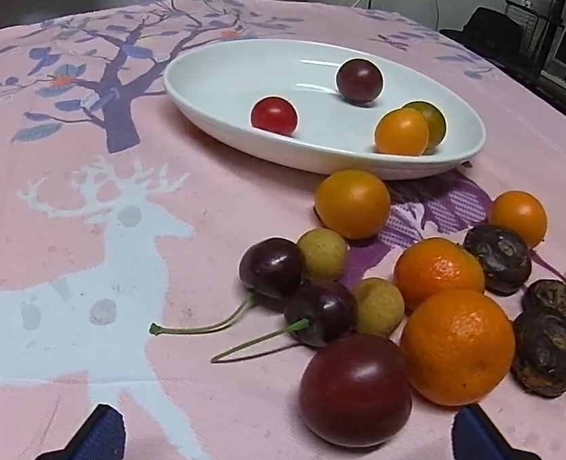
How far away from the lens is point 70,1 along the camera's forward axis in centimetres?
89.3

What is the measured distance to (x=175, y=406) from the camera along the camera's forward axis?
0.455 ft

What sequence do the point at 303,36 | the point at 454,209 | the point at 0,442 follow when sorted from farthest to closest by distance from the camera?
1. the point at 303,36
2. the point at 454,209
3. the point at 0,442

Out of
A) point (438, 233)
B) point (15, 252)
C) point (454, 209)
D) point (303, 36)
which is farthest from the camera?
point (303, 36)

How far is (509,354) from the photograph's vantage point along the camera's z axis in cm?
13.7

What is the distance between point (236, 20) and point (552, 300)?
21.87 inches

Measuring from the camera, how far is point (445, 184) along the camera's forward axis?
0.28 metres

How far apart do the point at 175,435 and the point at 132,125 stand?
0.23 meters

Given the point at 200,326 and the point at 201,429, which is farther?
the point at 200,326

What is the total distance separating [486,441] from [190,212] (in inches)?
7.24

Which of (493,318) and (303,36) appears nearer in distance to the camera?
(493,318)

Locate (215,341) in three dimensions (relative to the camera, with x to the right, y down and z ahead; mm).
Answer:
(-28, 44, 164)

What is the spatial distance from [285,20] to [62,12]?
2.270 ft

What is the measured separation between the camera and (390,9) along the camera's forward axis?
4.086 feet

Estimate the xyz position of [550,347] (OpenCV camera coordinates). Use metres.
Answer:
(0.117, 0.047, 0.151)

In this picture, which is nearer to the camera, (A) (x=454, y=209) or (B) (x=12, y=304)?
(B) (x=12, y=304)

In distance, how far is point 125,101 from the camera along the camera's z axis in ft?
1.07

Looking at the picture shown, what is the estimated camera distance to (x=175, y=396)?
14.2cm

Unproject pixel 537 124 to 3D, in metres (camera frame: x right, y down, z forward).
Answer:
(0.298, -0.137, 0.423)

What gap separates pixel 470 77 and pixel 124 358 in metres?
0.54

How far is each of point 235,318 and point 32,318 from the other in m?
0.09

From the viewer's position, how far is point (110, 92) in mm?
340

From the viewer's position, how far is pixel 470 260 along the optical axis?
6.92 inches
